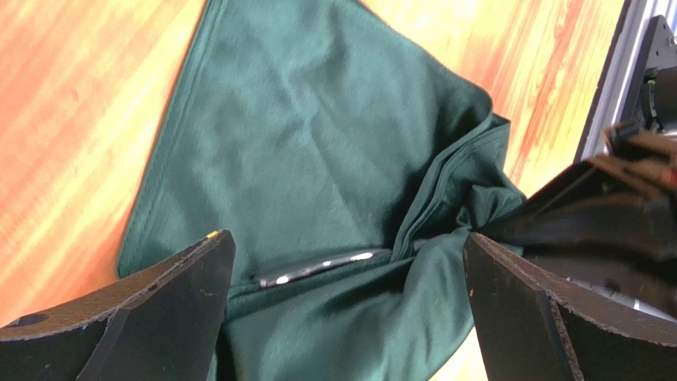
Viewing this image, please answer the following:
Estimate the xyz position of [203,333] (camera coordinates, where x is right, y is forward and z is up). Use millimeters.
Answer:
(-38, 121, -41)

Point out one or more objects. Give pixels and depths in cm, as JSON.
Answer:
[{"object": "counter", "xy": [42, 100], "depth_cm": 16.0}, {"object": "napkin", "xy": [319, 120], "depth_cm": 22.6}, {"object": "utensil", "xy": [319, 267], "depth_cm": 22.1}]

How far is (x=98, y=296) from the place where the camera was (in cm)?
9.1

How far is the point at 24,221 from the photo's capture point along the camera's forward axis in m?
0.156

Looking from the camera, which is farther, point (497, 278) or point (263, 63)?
point (263, 63)

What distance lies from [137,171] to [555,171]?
1.027 ft

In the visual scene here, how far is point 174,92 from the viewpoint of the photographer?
0.607 feet

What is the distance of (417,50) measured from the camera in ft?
0.870

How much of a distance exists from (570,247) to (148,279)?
19.8cm

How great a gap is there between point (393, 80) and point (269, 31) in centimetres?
8.1

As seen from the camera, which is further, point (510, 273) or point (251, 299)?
point (251, 299)

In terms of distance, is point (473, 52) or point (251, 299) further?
point (473, 52)

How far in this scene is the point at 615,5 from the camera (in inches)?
16.39

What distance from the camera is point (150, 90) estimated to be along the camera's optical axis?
0.592 ft

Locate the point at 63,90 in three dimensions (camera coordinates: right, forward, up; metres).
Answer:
(-0.105, 0.164, 0.038)

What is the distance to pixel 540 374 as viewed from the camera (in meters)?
0.089

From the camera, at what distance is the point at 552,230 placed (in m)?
0.214

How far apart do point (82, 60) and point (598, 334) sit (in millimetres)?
189
